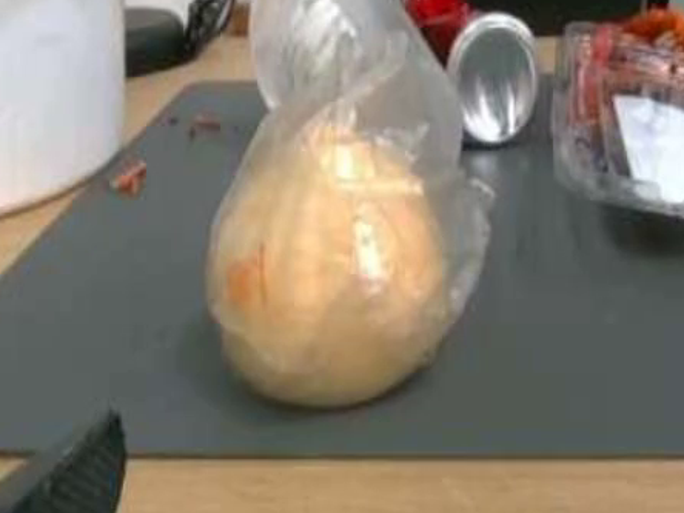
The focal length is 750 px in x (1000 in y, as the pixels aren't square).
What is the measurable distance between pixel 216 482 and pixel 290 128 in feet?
0.263

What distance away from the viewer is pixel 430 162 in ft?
0.825

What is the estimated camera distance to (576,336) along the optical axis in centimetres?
25.3

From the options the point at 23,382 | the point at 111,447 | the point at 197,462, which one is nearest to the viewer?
the point at 111,447

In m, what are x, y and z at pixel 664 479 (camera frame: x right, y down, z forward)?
(0.084, 0.044, 0.190)

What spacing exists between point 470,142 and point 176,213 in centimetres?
16.3

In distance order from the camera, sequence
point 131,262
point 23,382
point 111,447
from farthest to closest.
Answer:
point 131,262, point 23,382, point 111,447

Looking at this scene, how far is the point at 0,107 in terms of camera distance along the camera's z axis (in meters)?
0.358

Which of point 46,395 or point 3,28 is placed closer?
point 46,395

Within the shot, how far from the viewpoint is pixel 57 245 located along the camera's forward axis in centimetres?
34.4

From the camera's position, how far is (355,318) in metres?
0.211

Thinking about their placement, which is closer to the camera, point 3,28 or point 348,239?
point 348,239

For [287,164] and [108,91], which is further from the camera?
[108,91]

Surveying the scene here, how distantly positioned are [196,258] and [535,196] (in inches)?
6.33

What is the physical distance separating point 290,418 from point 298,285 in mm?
33

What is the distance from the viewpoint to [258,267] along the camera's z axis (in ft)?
0.704

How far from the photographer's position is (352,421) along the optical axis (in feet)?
0.723

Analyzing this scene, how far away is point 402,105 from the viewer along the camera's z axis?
0.798 ft

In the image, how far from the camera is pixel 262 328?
213mm

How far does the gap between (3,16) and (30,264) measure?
0.278 ft

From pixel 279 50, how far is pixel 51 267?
5.65 inches

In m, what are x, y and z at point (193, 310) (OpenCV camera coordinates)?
(-0.056, 0.016, 0.285)

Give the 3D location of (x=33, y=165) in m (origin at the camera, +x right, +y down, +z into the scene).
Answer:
(-0.152, -0.033, 0.380)
